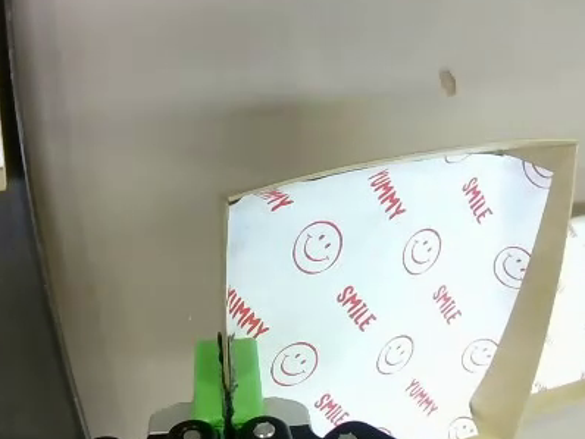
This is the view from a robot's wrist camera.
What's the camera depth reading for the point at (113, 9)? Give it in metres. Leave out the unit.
0.277
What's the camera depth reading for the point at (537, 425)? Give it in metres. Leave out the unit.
0.392
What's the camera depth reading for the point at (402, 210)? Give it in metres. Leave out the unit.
0.162
